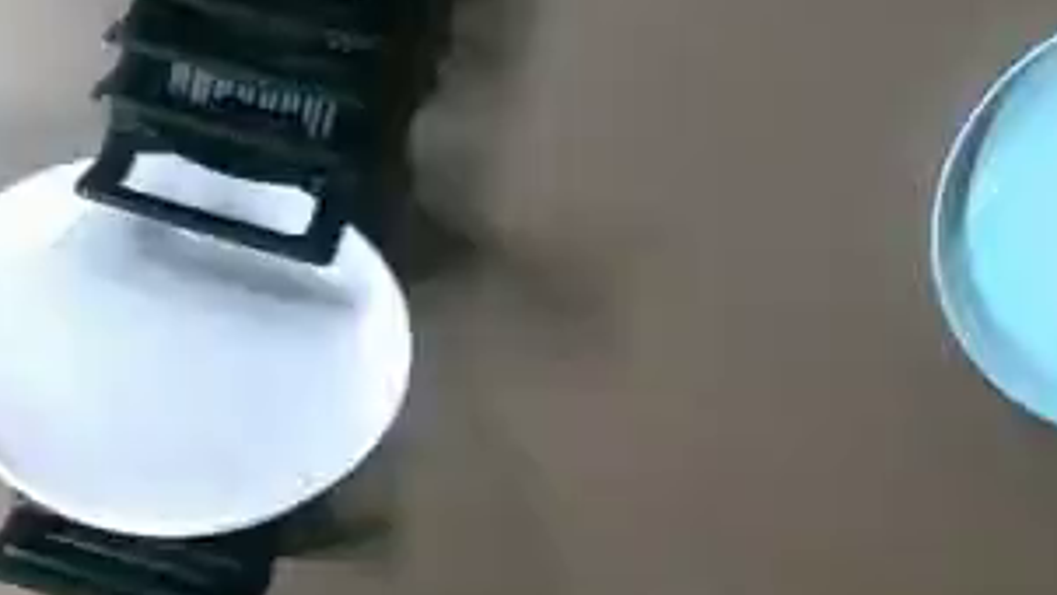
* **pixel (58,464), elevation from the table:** 14.9 centimeters.
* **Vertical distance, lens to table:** 56.9 centimeters.
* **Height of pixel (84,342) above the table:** 8.9 centimeters.
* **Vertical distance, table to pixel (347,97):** 4.2 centimeters.
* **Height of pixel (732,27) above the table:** 0.0 centimeters.
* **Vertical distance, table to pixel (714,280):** 0.0 centimeters.
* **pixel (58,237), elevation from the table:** 5.6 centimeters.
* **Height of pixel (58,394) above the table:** 11.7 centimeters.
